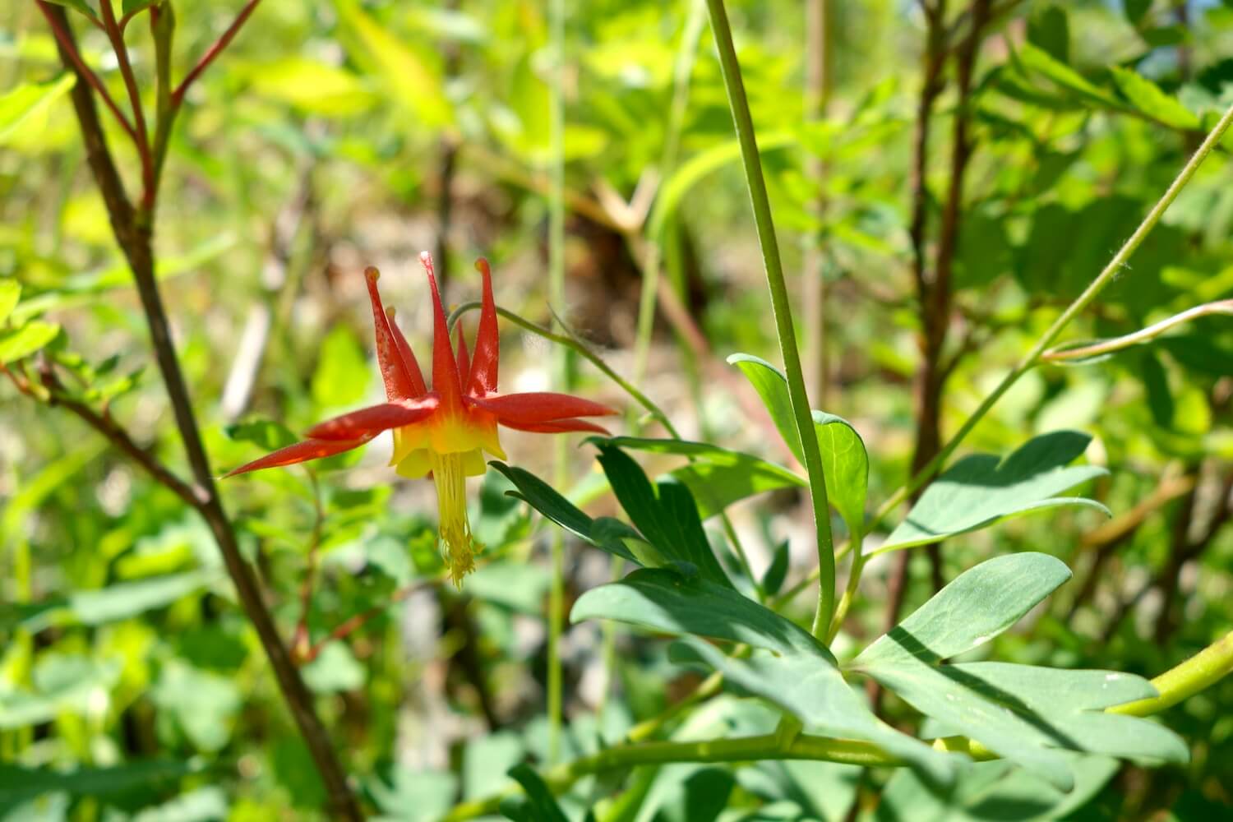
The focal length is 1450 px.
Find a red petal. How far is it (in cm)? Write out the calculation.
Location: (441, 345)
Edge pixels: (427, 251), (451, 407)
Size in the image = √((451 − 427)² + (407 − 251)²) = 158 px
True size ≈ 1.8 cm
Distance from the camera = focal length × true size / size in the image = 1450 × 1.8 / 158 = 16.5 cm
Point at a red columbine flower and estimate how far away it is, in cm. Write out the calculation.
Location: (441, 414)
Edge pixels: (231, 473), (611, 410)
Size in the image = √((611 − 231)² + (473 − 410)²) = 385 px
True size ≈ 4.4 cm
Distance from the camera = focal length × true size / size in the image = 1450 × 4.4 / 385 = 16.6 cm
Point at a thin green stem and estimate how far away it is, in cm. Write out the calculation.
Location: (582, 353)
Edge pixels: (464, 303), (678, 434)
Size in the image = √((678 − 464)² + (434 − 303)²) = 251 px
True size ≈ 2.7 cm
Distance from the camera = focal length × true size / size in the image = 1450 × 2.7 / 251 = 15.6 cm
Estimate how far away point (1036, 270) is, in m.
0.219
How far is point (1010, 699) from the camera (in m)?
0.130
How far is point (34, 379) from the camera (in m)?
0.184
